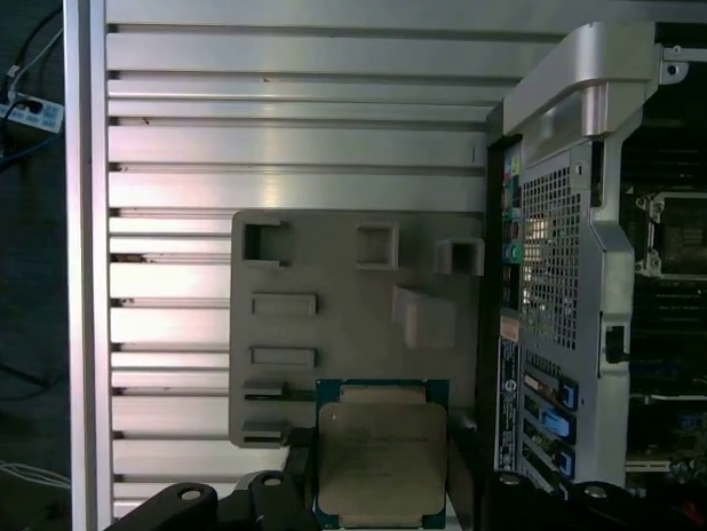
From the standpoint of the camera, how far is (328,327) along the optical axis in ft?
1.29

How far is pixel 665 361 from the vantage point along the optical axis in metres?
0.39

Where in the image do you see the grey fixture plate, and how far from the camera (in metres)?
(334, 290), 0.392 metres

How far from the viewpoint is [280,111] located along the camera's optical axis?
394mm

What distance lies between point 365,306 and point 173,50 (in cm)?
27.6

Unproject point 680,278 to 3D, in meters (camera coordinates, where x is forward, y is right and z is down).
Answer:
(0.389, 0.285, 0.012)

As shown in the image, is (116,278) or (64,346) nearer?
(116,278)

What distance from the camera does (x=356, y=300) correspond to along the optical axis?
39.3 centimetres

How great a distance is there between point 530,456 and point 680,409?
0.373 ft

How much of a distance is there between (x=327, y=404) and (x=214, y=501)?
2.10 inches

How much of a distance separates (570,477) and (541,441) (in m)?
0.07

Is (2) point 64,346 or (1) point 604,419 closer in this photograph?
(1) point 604,419

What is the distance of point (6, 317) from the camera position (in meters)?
1.17

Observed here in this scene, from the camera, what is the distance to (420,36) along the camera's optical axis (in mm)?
394

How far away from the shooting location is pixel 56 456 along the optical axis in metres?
1.20

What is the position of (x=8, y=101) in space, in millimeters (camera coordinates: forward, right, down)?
(1131, -864, -411)

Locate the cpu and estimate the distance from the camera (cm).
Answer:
(381, 459), 14.6 cm

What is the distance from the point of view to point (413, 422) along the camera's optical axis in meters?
0.15

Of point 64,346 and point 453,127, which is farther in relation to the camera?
point 64,346
